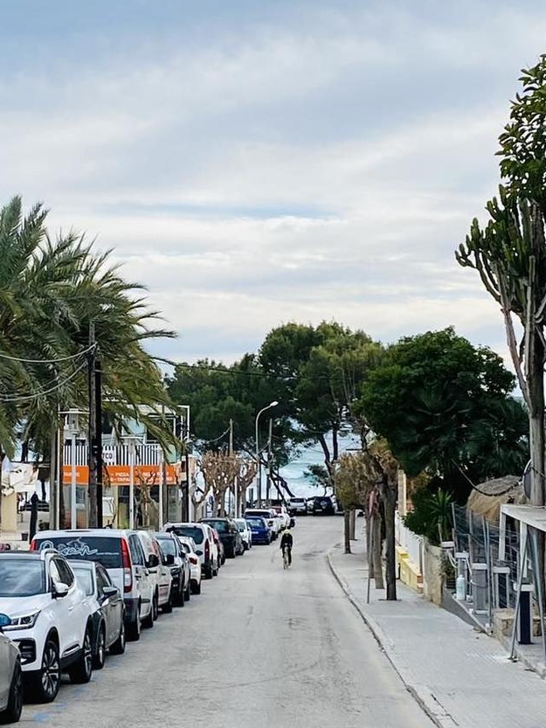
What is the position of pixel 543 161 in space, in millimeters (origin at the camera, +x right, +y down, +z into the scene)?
(5074, -3798, 32104)

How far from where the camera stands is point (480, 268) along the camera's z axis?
35.6m

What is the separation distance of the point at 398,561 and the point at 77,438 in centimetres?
1440

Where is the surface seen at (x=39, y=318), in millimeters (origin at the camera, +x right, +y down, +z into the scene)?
(-5860, -1140, 42028)

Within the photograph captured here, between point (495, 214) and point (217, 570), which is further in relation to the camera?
point (217, 570)

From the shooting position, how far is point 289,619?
37.1m

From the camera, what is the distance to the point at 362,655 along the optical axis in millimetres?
28386

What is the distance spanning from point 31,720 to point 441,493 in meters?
32.2

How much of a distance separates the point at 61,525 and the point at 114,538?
94.1ft

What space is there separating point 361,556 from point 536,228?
1838 inches

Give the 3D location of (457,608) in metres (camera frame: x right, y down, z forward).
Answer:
(4.40, 5.85, 40.28)

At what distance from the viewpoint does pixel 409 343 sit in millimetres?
49554

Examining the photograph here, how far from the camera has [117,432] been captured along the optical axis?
191 ft

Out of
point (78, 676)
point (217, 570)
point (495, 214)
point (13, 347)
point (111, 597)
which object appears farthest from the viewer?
point (217, 570)

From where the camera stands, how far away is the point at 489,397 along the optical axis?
156ft

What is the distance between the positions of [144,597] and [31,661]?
12835mm

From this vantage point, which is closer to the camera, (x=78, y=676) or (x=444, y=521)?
(x=78, y=676)

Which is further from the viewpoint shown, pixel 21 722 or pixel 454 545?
pixel 454 545

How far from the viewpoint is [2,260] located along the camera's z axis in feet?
135

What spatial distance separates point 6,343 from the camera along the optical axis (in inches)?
1589

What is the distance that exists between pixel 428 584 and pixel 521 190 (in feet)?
58.5

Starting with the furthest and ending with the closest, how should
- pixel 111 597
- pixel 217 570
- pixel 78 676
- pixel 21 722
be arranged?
pixel 217 570 → pixel 111 597 → pixel 78 676 → pixel 21 722

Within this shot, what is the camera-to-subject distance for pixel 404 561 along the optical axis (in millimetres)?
60294
